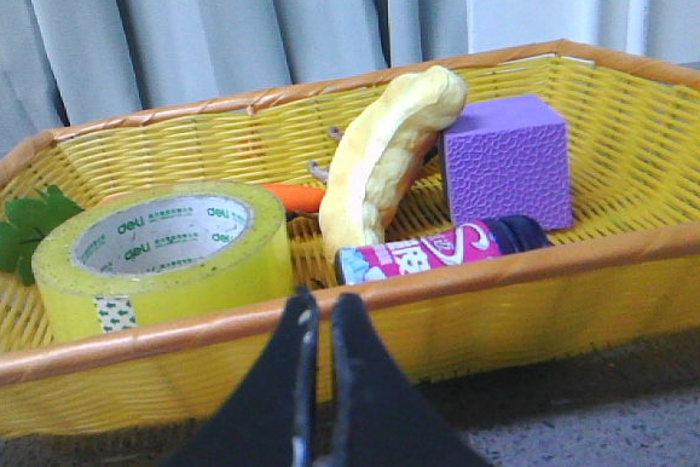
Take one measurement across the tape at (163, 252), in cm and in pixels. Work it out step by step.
True size ~ 10.3 cm
Edge pixels: (34, 279), (285, 229)
Apparent size = sqrt((285 - 34)**2 + (279 - 229)**2) = 256 px
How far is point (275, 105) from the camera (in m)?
0.43
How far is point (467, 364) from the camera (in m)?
0.22
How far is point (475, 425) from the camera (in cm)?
21.2
